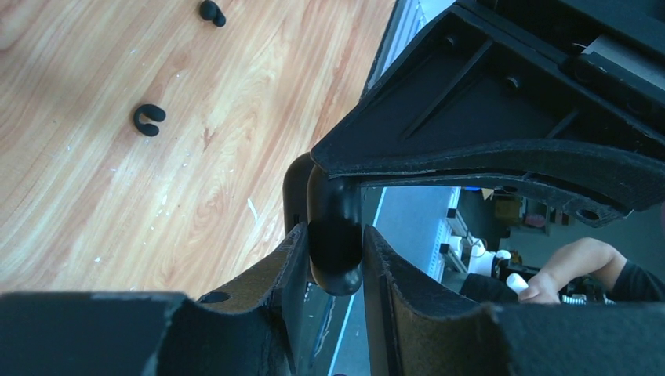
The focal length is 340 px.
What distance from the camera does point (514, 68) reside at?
0.121m

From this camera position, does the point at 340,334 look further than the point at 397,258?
Yes

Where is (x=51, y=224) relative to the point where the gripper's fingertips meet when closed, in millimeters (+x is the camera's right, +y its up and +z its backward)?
(-207, -7, -93)

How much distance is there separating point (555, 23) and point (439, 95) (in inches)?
1.81

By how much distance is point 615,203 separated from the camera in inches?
4.90

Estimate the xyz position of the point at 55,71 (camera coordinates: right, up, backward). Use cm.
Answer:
(-20.2, 8.5, -23.9)

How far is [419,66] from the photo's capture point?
13.8 cm

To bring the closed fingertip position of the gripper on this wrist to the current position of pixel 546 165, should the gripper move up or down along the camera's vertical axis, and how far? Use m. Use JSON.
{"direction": "up", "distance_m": 0.026}

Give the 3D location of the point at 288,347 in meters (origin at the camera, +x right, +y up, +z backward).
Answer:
(-0.011, -0.035, -0.077)

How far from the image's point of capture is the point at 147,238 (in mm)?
299

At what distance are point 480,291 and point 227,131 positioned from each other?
3.075 feet

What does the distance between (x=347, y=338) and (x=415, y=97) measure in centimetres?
52.9

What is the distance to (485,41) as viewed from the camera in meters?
0.124

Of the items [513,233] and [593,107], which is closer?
[593,107]

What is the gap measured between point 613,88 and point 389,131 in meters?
0.072

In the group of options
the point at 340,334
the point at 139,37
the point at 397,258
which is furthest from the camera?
the point at 340,334

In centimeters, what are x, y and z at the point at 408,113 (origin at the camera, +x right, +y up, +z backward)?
(2.7, 3.0, -13.2)

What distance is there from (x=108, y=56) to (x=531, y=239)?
5.489 metres

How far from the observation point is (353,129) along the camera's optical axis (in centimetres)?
13.2

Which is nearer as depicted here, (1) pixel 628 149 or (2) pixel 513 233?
(1) pixel 628 149

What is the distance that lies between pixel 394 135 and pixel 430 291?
66 mm

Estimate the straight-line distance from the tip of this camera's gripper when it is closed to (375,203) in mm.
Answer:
482

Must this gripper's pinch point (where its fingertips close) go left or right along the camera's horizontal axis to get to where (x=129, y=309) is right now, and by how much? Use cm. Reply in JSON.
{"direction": "left", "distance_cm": 1.9}

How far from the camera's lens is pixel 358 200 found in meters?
0.142

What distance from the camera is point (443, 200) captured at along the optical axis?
949 mm

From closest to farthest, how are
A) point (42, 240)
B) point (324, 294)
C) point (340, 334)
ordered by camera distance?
point (42, 240), point (324, 294), point (340, 334)

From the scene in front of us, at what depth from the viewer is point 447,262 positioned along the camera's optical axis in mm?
1007
